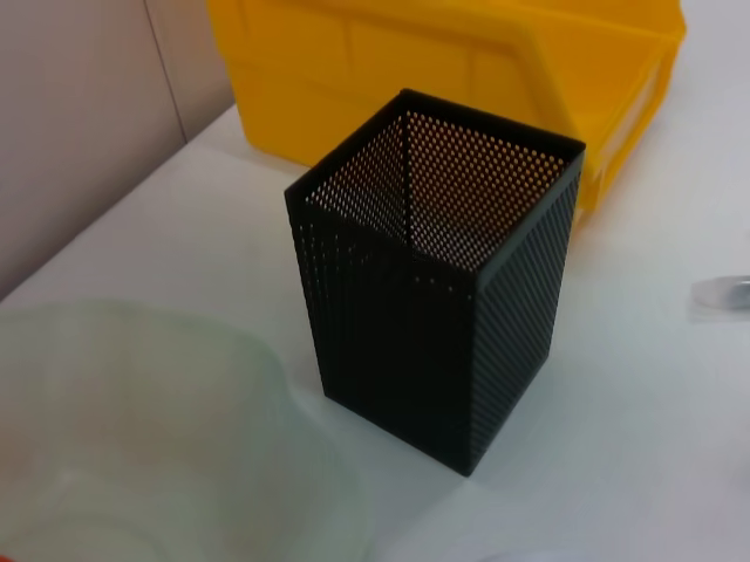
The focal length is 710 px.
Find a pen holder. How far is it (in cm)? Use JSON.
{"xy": [441, 294], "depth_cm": 20.9}
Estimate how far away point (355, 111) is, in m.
0.356
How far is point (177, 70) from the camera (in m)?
0.437
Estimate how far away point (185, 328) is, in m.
0.273
